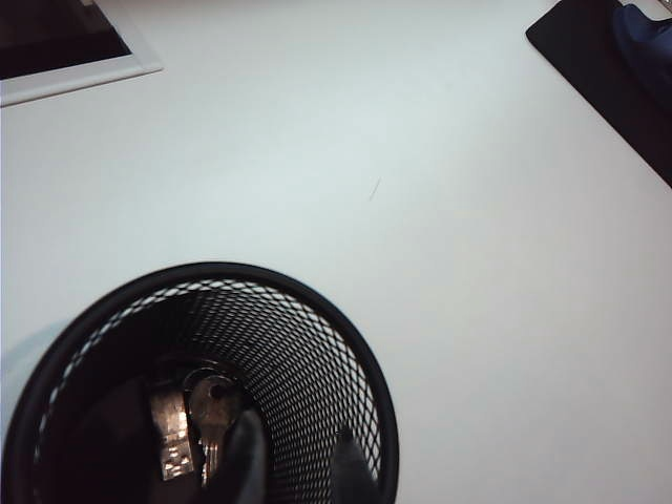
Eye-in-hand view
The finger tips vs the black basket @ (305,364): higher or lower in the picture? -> lower
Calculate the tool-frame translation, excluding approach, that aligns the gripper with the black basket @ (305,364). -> 0.5 cm left, then 3.1 cm down
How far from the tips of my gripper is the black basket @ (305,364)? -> 6.5 cm
